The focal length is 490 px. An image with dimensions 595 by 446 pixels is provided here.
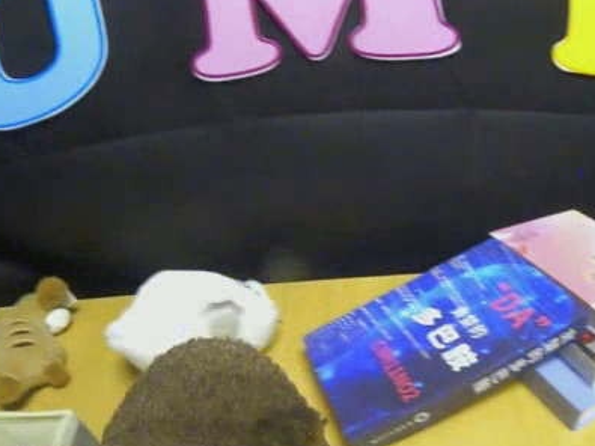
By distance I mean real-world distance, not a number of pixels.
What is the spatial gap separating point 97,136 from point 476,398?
66.1 centimetres

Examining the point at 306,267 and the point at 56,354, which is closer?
the point at 56,354

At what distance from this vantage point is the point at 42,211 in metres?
0.781

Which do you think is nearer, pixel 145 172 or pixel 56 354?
pixel 56 354

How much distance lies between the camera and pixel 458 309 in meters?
0.481

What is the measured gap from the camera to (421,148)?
716mm

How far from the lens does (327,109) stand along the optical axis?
69.2cm

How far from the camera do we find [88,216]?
783mm

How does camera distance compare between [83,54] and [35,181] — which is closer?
[83,54]

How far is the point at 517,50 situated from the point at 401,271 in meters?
0.454

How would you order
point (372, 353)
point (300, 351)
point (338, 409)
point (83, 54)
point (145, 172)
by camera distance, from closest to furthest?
point (338, 409)
point (372, 353)
point (300, 351)
point (83, 54)
point (145, 172)

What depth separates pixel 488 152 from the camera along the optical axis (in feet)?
2.348

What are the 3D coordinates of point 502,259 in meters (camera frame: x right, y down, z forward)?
(0.229, 0.040, 0.523)

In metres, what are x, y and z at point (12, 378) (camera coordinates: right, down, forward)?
(-0.393, 0.216, 0.560)

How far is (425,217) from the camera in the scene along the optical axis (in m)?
0.766

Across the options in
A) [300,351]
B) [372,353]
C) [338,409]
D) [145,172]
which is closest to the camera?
[338,409]

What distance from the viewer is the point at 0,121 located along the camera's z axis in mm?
694

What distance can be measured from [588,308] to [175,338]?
0.431 metres

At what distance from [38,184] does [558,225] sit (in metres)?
0.794

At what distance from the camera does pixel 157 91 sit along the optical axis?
68.1 centimetres

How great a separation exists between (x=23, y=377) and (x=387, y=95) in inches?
26.37

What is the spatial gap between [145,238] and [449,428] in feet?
1.922

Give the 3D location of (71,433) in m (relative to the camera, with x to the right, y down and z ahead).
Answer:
(-0.164, 0.159, 0.293)
